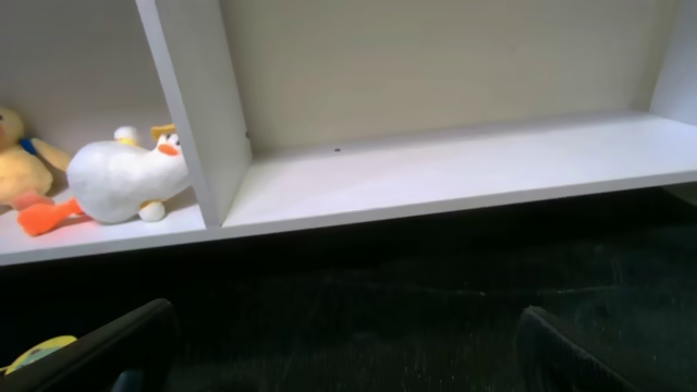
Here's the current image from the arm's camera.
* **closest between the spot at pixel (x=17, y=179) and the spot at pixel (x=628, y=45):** the spot at pixel (x=17, y=179)
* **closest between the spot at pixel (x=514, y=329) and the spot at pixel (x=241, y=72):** the spot at pixel (x=514, y=329)
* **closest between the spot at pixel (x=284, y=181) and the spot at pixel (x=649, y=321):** the spot at pixel (x=649, y=321)
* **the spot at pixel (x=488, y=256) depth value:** 37 cm
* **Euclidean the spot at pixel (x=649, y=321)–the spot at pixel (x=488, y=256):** 14 cm
